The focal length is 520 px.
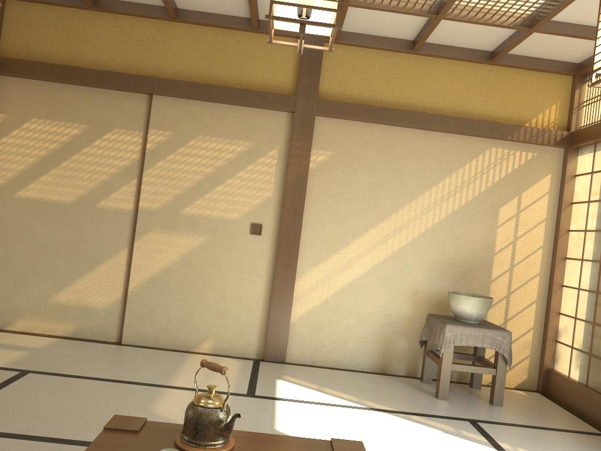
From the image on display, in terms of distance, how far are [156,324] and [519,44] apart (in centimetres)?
399

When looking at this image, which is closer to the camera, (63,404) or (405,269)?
(63,404)

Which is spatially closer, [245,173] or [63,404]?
[63,404]

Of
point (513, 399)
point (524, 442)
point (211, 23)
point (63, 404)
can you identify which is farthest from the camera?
point (211, 23)

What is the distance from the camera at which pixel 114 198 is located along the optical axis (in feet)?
15.3

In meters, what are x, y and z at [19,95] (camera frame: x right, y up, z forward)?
(-2.50, 1.16, 4.63)

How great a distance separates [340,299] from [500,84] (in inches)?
96.3

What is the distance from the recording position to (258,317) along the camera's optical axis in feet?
15.3

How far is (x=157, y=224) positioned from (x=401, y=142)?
2310 mm

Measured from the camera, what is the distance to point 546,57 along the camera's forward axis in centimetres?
469

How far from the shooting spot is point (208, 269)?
183 inches

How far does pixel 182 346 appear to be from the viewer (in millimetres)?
4634

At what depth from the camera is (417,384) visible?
4.41m

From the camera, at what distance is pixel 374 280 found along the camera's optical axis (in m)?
4.70

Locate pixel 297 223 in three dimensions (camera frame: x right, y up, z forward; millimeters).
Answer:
(-23, 18, 4605)

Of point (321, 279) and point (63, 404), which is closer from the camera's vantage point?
point (63, 404)

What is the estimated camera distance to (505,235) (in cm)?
475

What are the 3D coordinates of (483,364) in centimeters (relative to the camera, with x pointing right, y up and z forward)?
(154, -117, 436)

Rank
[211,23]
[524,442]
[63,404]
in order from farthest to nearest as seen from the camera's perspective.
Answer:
[211,23] > [524,442] > [63,404]

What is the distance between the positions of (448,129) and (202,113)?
221cm

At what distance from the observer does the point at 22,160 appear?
4.62 metres

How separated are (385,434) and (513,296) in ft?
7.29

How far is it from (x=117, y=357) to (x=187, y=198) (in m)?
1.46
